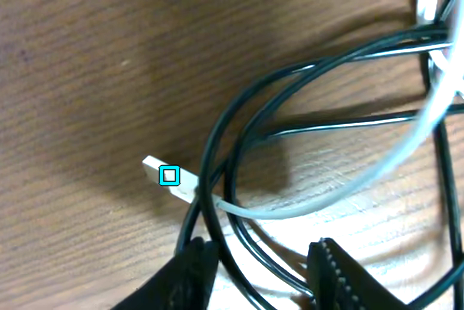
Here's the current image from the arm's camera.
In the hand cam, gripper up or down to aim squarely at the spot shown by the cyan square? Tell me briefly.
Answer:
The gripper should go up.
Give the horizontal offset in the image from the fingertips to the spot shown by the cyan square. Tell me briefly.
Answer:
About 0.038 m to the left.
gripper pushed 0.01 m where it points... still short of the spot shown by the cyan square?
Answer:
yes
